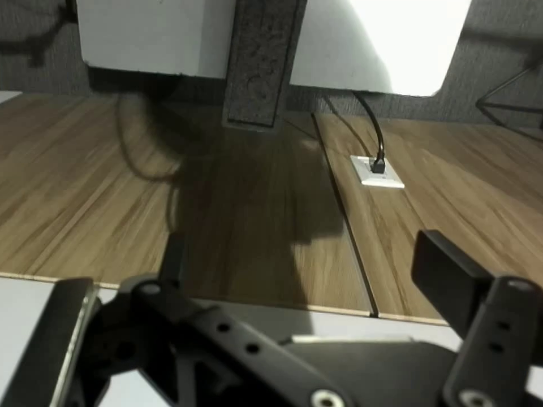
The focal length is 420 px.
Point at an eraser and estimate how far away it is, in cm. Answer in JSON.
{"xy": [263, 62], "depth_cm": 32.3}
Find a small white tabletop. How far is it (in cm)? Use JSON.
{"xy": [156, 39], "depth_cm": 34.4}
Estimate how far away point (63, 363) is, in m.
0.085
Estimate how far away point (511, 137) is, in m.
1.156
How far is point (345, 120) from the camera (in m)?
1.229
